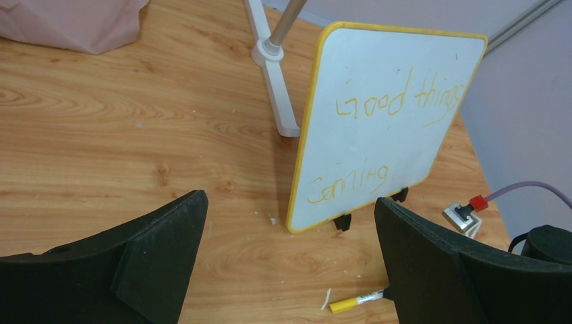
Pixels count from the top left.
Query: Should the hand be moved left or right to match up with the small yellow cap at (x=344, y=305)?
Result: Right.
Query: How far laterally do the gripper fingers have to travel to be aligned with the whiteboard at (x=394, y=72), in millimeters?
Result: 124 millimeters to the right.
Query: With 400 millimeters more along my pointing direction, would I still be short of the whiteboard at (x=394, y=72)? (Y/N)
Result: N.
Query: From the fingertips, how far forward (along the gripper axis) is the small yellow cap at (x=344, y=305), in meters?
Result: Approximately 0.032 meters.
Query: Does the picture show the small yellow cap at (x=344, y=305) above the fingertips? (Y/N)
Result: N.
